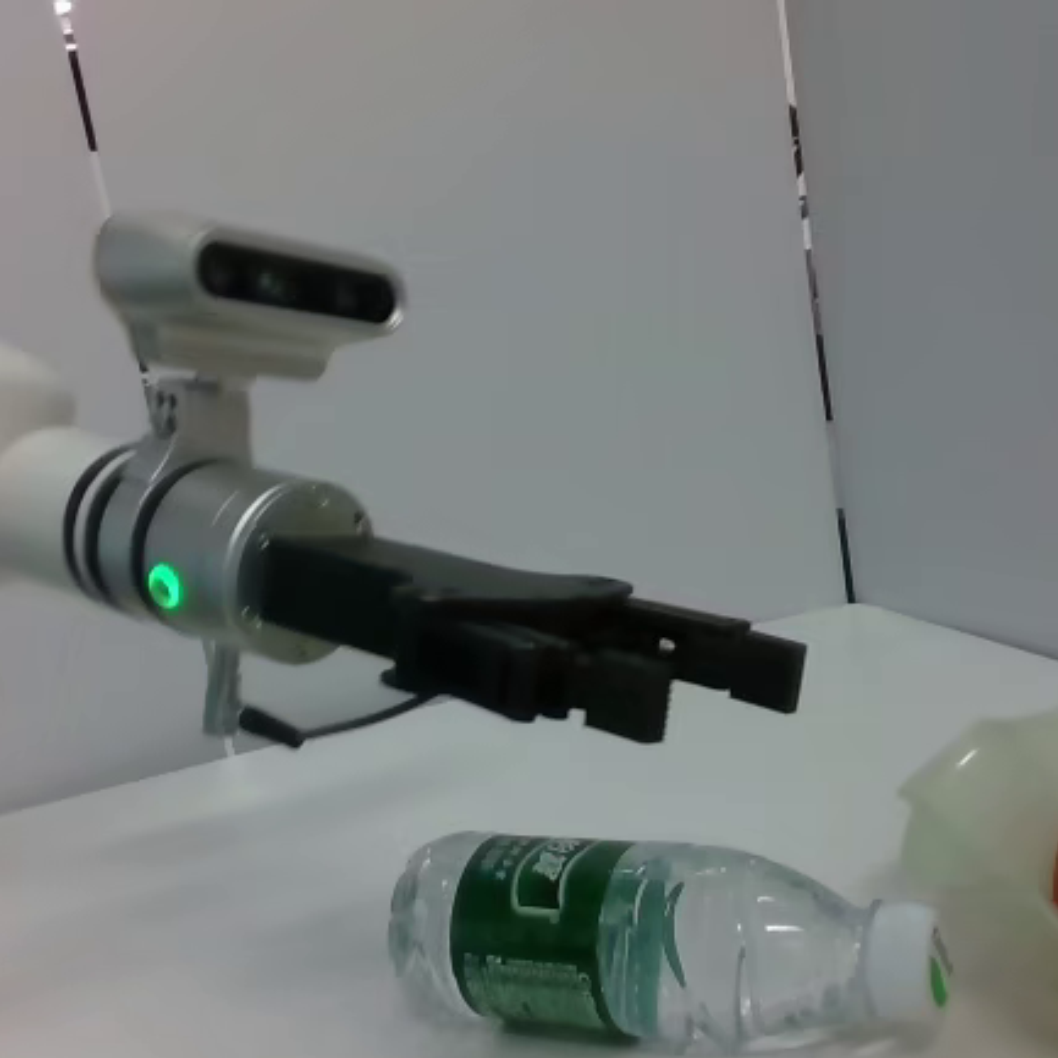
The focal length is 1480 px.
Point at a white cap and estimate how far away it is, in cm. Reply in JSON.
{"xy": [902, 954], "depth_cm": 42.0}
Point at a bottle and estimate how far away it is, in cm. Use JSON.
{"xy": [680, 946], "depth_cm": 43.8}
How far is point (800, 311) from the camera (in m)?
0.925
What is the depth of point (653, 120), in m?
0.876
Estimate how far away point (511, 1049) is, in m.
0.476
